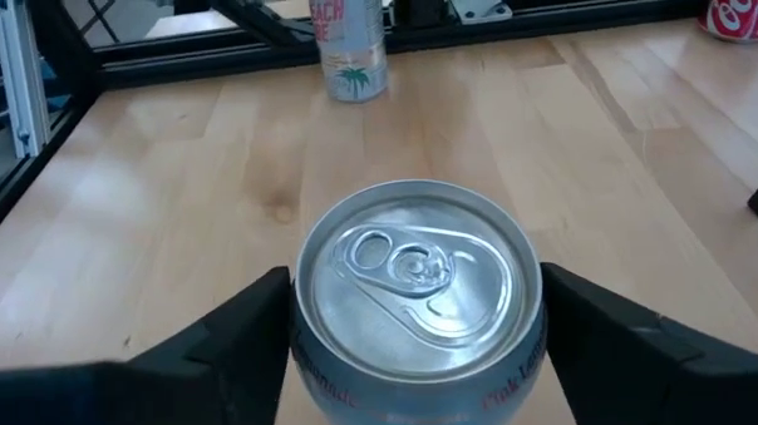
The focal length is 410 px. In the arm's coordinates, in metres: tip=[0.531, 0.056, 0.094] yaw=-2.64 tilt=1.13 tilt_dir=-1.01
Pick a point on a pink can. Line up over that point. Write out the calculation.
Pink can: pixel (413, 327)
Spot straight below the gripper: (414, 296)
Offset right in the picture ≈ -0.001 m
Offset up in the picture ≈ -0.018 m
Picture right, in the arm's axes = (cos(yaw), sin(yaw)) = (cos(-2.64), sin(-2.64)) = (-0.877, -0.481)
Picture up, in the arm's axes = (-sin(yaw), cos(yaw)) = (0.481, -0.877)
Move = offset right × picture right + offset up × picture up = -0.001 × (-0.877, -0.481) + (-0.018) × (0.481, -0.877) = (-0.008, 0.016) m
New position = tip + move = (0.531, 0.056) + (-0.008, 0.016) = (0.523, 0.072) m
Distance to move = √((-0.008)² + 0.016²) = 0.018 m
Lined up before moving (within 0.02 m)? 0.018 < 0.02, so yes
